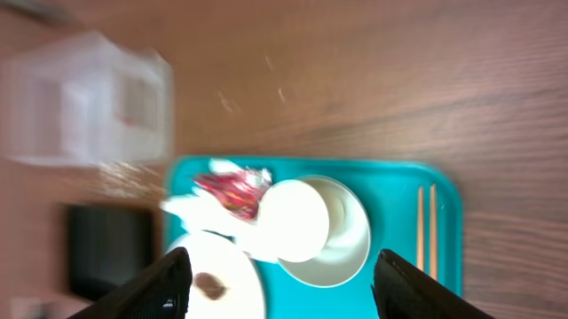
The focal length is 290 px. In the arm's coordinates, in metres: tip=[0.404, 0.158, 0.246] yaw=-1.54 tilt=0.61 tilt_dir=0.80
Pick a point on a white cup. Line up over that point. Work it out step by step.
White cup: at (293, 221)
Going straight down, the gripper lands at: (381, 189)
Error right in the image ≈ -0.068 m
Error up in the image ≈ -0.024 m
Image right, in the arm's axes = (cos(yaw), sin(yaw)) = (cos(-1.54), sin(-1.54)) = (0.031, -1.000)
Image up, in the arm's axes = (-sin(yaw), cos(yaw)) = (1.000, 0.031)
Move = error right × image right + error up × image up = -0.068 × (0.031, -1.000) + (-0.024) × (1.000, 0.031) = (-0.026, 0.067) m
Target = tip + move = (0.404, 0.158) + (-0.026, 0.067) = (0.378, 0.225) m
Distance to move = √((-0.026)² + 0.067²) = 0.072 m
Lined up to begin with (within 0.02 m)? 0.072 ≥ 0.02, so no
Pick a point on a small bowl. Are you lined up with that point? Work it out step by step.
Small bowl: at (349, 238)
Going straight down, the gripper lands at: (381, 189)
Error right in the image ≈ -0.034 m
Error up in the image ≈ -0.056 m
Image right, in the arm's axes = (cos(yaw), sin(yaw)) = (cos(-1.54), sin(-1.54)) = (0.031, -1.000)
Image up, in the arm's axes = (-sin(yaw), cos(yaw)) = (1.000, 0.031)
Move = error right × image right + error up × image up = -0.034 × (0.031, -1.000) + (-0.056) × (1.000, 0.031) = (-0.057, 0.032) m
Target = tip + move = (0.404, 0.158) + (-0.057, 0.032) = (0.347, 0.190) m
Distance to move = √((-0.057)² + 0.032²) = 0.065 m
Lined up (within 0.02 m)? 0.065 ≥ 0.02, so no
